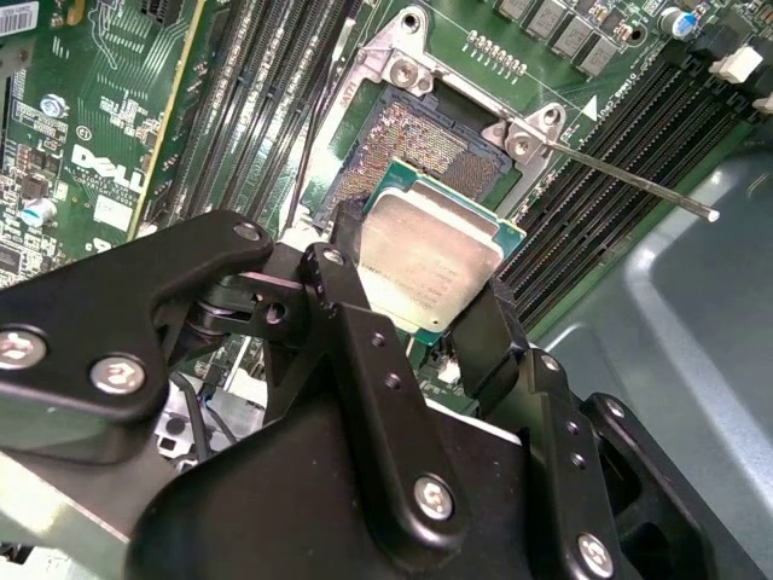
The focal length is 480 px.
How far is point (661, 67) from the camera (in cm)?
14.7
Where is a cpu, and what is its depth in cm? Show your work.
Pixel: (429, 248)
Edges: (363, 219), (479, 289)
Span in pixels = √((479 - 363)² + (289 - 219)²) = 135 px
True span ≈ 4.3 cm
Depth = focal length × true span / span in pixels = 480 × 4.3 / 135 = 15.3 cm
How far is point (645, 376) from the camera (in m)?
0.163
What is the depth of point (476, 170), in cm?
17.0
